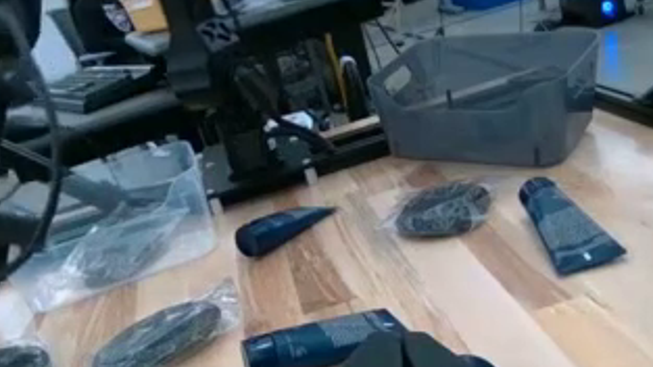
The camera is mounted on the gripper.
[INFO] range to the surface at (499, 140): 0.63m
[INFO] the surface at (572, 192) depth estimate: 0.56m
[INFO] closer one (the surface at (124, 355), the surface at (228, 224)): The surface at (124, 355)
